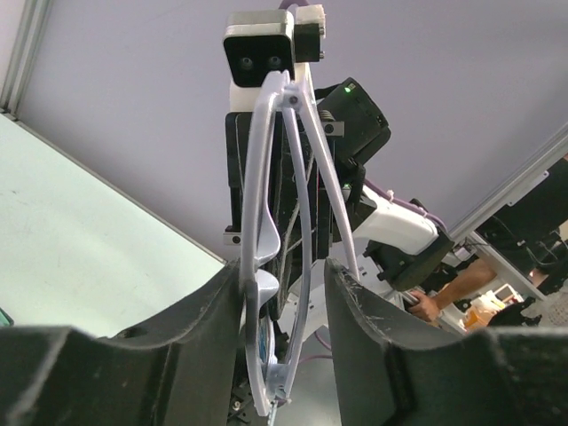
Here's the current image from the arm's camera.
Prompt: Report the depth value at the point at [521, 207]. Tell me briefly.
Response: Roughly 87.6cm from the viewpoint.

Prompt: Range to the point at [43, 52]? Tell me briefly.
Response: About 78.5cm from the camera.

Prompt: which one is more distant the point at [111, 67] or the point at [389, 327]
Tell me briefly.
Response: The farther one is the point at [111, 67].

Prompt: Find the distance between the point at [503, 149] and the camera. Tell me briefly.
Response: 73.7cm or so.

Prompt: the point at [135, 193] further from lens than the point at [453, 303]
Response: No.

